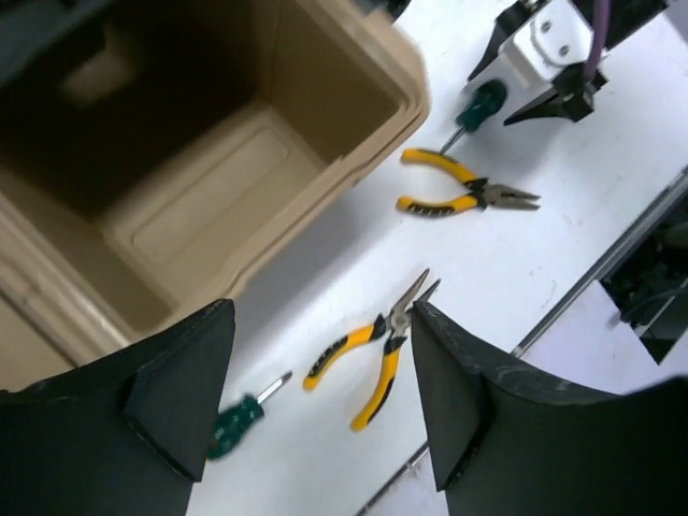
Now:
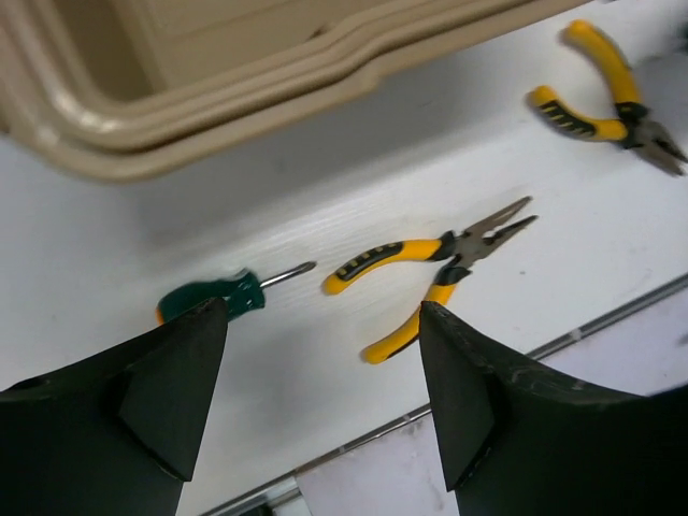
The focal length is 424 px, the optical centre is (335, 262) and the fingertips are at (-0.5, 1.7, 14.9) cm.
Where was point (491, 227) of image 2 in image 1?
[408, 300]
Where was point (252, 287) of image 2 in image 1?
[251, 404]
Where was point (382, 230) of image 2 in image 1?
[330, 333]
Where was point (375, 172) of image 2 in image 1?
[310, 295]
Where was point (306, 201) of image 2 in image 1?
[270, 332]
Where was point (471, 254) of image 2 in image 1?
[400, 324]
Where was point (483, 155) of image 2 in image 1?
[381, 254]
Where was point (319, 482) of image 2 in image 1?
out of view
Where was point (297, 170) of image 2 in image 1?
[257, 315]
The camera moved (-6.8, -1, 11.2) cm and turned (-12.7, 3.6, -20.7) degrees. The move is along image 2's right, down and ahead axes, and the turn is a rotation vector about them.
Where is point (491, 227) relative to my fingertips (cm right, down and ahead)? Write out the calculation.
In image 1: (408, 300)
Lens distortion: small
With the camera's turn undone = (408, 300) rotated by (12.7, -3.6, 20.7) degrees = (380, 226)
Disparity in x = 380 - 491 = -111 px
Pixels from centre = 380 - 335 = 45 px
Depth = (focal length × move right - pixels from centre × move ahead) / disparity = (424 × (-6.8) - 45 × 11.2) / (-111) = (-2883.2 - 504) / (-111) = -3387.2 / (-111) = 30.5 cm
Right of the camera = (x - centre x) × depth / focal length = (491 - 335) × 30.5 / 424 = 11.2 cm
Down from the camera = (y - centre y) × depth / focal length = (227 - 262) × 30.5 / 424 = -2.5 cm
Offset = (right, down, depth) - fingertips = (11.2, -2.5, 30.5) - (-0.5, 1.7, 14.9) = (11.7, -4.2, 15.6) cm
Is that point where the fingertips would close? no
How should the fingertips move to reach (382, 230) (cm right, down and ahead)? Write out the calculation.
In image 1: (330, 333)
Lens distortion: small
With the camera's turn undone = (330, 333) rotated by (12.7, -3.6, 20.7) degrees = (296, 229)
Disparity in x = 296 - 382 = -86 px
Pixels from centre = 296 - 335 = -39 px
Depth = (focal length × move right - pixels from centre × move ahead) / disparity = (424 × (-6.8) - (-39) × 11.2) / (-86) = (-2883.2 - (-436.8)) / (-86) = -2446.4 / (-86) = 28.4 cm
Right of the camera = (x - centre x) × depth / focal length = (382 - 335) × 28.4 / 424 = 3.1 cm
Down from the camera = (y - centre y) × depth / focal length = (230 - 262) × 28.4 / 424 = -2.1 cm
Offset = (right, down, depth) - fingertips = (3.1, -2.1, 28.4) - (-0.5, 1.7, 14.9) = (3.6, -3.8, 13.5) cm
Is that point where the fingertips would close? no
